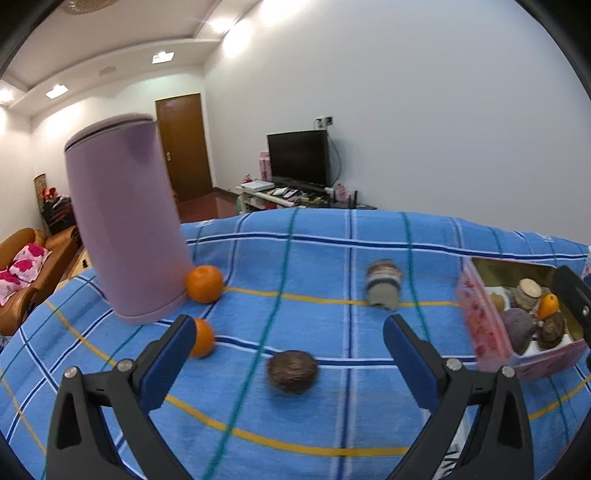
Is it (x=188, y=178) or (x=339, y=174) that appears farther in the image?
(x=188, y=178)

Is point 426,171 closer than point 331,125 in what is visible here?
Yes

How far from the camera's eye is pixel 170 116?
3198 millimetres

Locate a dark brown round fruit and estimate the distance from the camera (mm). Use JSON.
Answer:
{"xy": [292, 371], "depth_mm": 144}

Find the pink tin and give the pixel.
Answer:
[484,328]

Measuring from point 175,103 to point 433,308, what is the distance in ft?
15.304

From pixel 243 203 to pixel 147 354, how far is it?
2523 millimetres

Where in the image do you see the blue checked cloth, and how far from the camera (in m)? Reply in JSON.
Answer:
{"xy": [314, 266], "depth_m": 0.269}

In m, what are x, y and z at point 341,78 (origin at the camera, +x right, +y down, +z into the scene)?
(0.388, -1.275, 1.249)

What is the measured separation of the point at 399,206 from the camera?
52.47 inches

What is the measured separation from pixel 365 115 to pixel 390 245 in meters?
1.417

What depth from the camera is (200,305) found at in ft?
0.815

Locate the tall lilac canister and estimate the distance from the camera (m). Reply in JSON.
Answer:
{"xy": [125, 221], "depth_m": 0.180}

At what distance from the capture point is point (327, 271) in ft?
0.870

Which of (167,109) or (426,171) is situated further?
(167,109)

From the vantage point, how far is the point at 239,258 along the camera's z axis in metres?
0.297

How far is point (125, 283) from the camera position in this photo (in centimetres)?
19.8

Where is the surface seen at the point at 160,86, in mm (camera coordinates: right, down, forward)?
(-2361, -3059, 2807)

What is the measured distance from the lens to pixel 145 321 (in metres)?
0.219

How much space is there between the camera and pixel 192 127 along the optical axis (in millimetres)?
3525

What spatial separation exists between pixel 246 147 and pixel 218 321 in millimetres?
2941
